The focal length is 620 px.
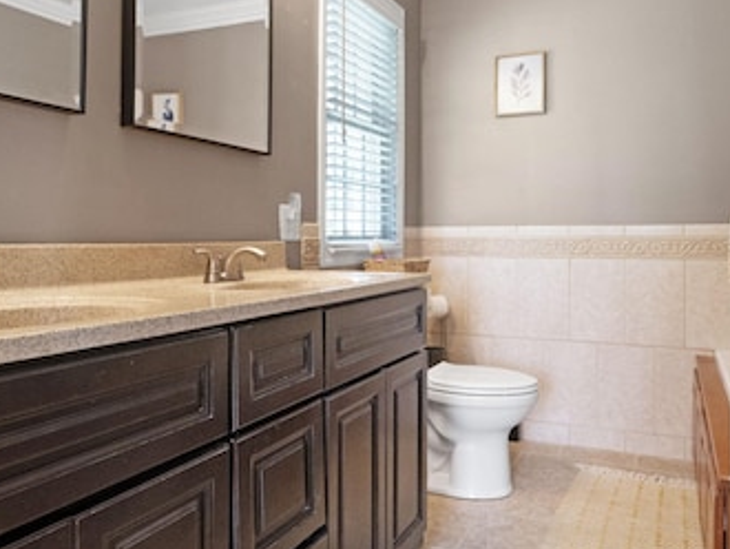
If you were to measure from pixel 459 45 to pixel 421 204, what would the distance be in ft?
2.85

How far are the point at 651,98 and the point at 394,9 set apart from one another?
1.29 metres

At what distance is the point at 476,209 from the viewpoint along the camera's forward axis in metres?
3.19

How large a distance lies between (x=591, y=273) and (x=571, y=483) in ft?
3.04

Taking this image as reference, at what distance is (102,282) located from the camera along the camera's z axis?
154 cm

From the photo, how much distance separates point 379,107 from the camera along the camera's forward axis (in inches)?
113

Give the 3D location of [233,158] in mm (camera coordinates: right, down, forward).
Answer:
(-422, -389, 2025)

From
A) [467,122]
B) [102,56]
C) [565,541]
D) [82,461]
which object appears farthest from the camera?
[467,122]

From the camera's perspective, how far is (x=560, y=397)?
9.88 ft

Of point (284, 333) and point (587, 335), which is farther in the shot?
point (587, 335)

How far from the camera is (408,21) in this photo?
311 centimetres

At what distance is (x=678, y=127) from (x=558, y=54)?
67 cm

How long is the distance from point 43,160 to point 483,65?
2.33 meters

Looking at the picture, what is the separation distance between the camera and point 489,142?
3.13 m

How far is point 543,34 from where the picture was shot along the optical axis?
2.98 metres

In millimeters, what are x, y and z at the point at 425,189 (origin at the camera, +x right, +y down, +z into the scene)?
(336, -476, 3314)

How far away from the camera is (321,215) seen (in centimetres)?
248

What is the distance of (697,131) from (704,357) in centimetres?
100

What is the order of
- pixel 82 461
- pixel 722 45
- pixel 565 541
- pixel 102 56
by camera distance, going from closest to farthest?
1. pixel 82 461
2. pixel 102 56
3. pixel 565 541
4. pixel 722 45

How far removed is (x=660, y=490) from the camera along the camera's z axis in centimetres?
259

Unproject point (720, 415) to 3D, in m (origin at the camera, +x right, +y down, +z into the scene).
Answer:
(1.03, 0.39, 1.80)

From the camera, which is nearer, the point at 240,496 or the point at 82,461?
the point at 82,461

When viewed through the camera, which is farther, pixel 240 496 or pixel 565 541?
pixel 565 541
